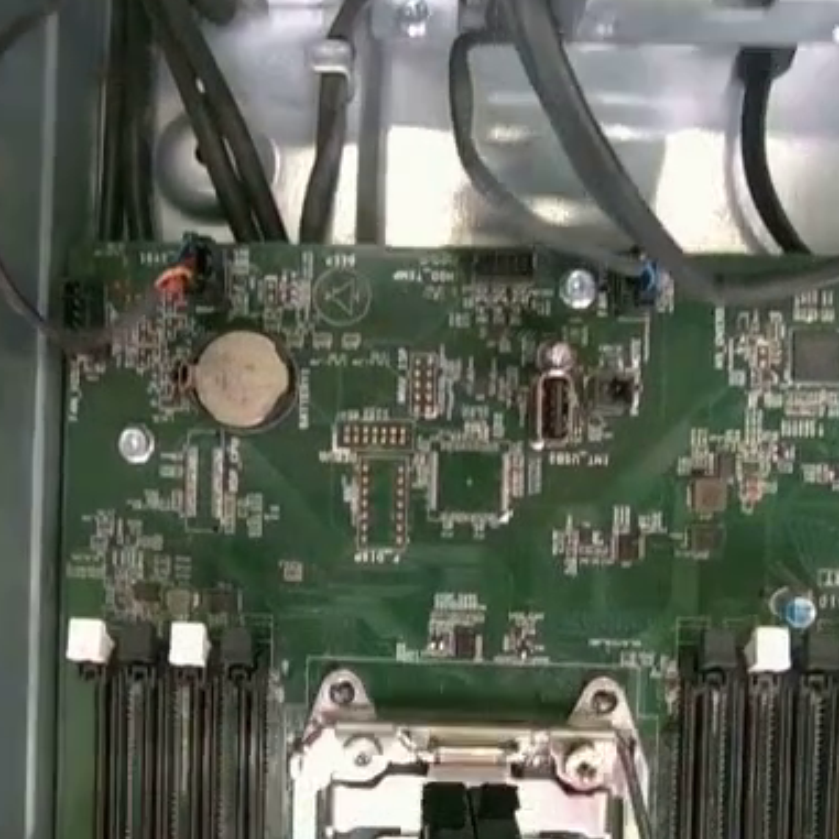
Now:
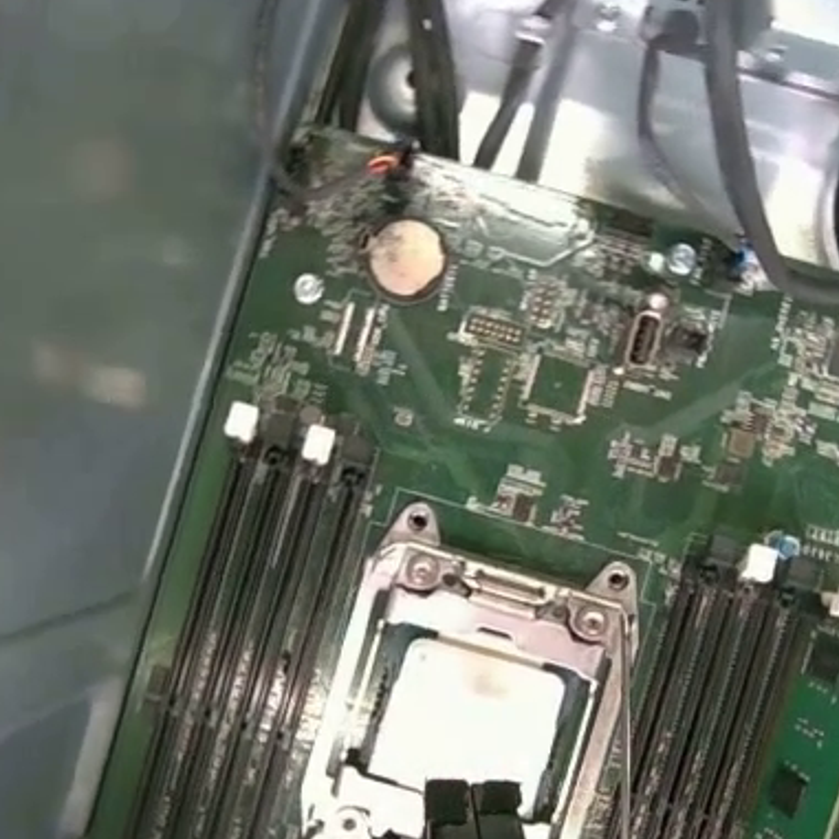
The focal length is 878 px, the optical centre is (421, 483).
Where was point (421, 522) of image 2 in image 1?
[348, 692]
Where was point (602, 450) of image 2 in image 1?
[543, 547]
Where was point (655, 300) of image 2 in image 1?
[556, 354]
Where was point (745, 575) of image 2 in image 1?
[757, 668]
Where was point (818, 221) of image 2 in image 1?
[731, 195]
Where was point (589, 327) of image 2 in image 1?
[487, 401]
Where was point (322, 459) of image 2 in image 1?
[197, 662]
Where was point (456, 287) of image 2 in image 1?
[314, 395]
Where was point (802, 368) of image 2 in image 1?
[760, 383]
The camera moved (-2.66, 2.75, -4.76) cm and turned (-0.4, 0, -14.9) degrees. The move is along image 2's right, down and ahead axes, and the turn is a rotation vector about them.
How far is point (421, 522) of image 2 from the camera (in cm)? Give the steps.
Match in image 1: (348, 692)
Lens distortion: small
Without the rotation = (348, 692) rotated by (0.4, 0, 14.9) degrees = (298, 660)
Parallax in y = 660 − 522 = 138 px
Pixels from centre = 660 − 483 = 177 px
Depth = (focal length × move down − pixels from centre × move ahead) ÷ parallax = (878 × 2.75 − 177 × (-4.76)) ÷ 138 = (2414.5 − (-842.52)) ÷ 138 = 3257.02 ÷ 138 = 23.6 cm
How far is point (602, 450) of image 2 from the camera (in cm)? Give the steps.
Match in image 1: (543, 547)
Lens distortion: small
Without the rotation = (543, 547) rotated by (0.4, 0, 14.9) degrees = (523, 570)
Parallax in y = 570 − 450 = 120 px
Pixels from centre = 570 − 483 = 87 px
Depth = (focal length × move down − pixels from centre × move ahead) ÷ parallax = (878 × 2.75 − 87 × (-4.76)) ÷ 120 = (2414.5 − (-414.12)) ÷ 120 = 2828.62 ÷ 120 = 23.6 cm
